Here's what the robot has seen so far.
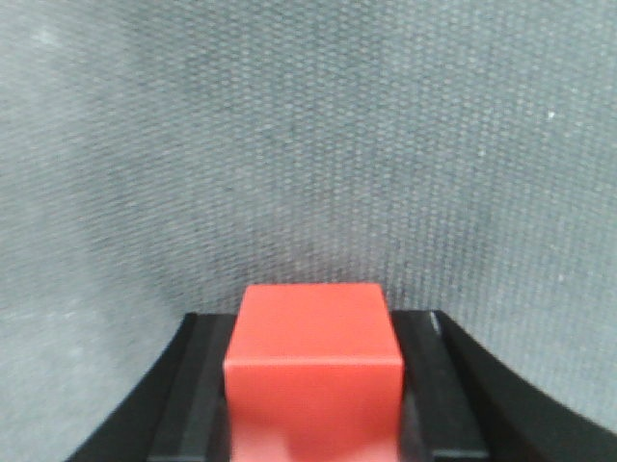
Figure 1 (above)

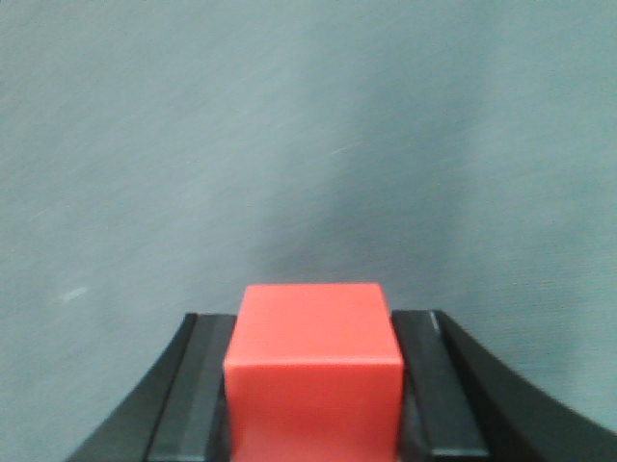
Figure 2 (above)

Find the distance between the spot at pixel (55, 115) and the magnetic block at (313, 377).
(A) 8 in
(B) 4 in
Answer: A
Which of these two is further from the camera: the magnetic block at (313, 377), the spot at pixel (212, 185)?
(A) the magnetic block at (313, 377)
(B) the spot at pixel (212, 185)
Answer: B
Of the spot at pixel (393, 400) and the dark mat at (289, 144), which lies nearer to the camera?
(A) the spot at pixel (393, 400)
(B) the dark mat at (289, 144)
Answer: A
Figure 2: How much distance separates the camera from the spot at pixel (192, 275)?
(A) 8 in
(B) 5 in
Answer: A
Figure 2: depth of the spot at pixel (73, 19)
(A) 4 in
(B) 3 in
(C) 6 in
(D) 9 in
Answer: D
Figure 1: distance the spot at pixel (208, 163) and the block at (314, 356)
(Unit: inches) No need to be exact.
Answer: 2 in
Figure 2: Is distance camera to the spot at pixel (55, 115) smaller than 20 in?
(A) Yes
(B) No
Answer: A
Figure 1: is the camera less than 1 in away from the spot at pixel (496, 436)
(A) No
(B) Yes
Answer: A
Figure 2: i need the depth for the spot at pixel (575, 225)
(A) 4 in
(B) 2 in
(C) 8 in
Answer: C
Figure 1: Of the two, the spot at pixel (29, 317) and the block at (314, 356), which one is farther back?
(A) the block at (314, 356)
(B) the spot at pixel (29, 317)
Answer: B
